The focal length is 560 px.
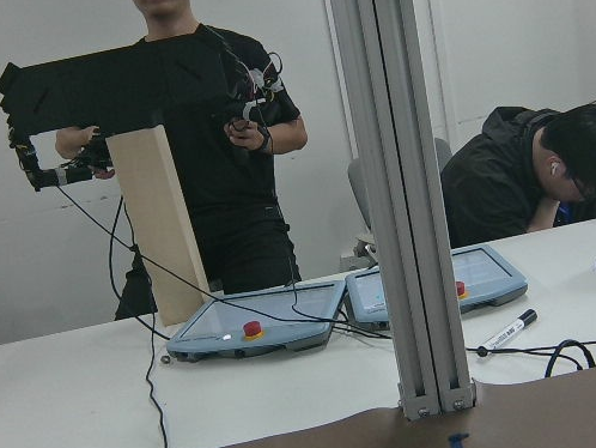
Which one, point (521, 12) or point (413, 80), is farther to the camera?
point (521, 12)

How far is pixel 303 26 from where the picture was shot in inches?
90.01

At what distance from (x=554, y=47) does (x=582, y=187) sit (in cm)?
134.3

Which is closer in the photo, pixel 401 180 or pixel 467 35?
pixel 401 180

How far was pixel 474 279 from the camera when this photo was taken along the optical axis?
3.178 ft

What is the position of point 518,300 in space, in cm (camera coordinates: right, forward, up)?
(36.9, 91.1, -12.7)

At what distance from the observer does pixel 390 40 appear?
16.72 inches

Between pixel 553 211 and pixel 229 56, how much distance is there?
890 millimetres

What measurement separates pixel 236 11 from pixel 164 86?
1.358m

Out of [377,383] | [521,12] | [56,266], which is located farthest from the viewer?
[56,266]

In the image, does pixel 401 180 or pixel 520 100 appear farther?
pixel 520 100

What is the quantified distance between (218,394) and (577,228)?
0.835m

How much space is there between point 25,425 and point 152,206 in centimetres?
43.7

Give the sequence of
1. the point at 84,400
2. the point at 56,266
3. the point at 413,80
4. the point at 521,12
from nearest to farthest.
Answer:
the point at 413,80 < the point at 84,400 < the point at 521,12 < the point at 56,266

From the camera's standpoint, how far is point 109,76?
1.047 meters

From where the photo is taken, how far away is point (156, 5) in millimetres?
1226

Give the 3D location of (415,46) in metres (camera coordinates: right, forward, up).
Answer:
(0.091, 0.426, 0.137)

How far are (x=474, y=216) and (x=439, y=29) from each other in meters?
1.244

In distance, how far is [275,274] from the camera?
1375mm

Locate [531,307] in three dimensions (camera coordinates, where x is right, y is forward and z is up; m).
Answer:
(0.379, 0.880, -0.135)

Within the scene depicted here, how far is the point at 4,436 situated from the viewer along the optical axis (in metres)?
0.872

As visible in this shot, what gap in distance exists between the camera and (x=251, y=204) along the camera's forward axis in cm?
146.7

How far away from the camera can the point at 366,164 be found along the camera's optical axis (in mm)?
454
